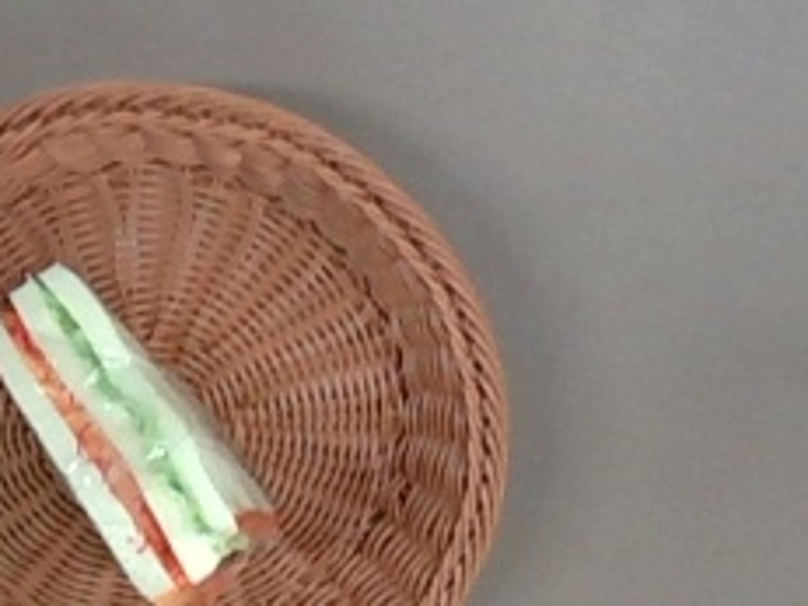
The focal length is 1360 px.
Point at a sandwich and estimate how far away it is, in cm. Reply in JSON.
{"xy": [134, 443], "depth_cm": 51.3}
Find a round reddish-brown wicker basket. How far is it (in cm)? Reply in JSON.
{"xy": [274, 267], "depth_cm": 57.8}
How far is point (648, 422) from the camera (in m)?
0.600
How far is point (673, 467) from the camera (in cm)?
60.4
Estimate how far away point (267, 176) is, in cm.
55.6
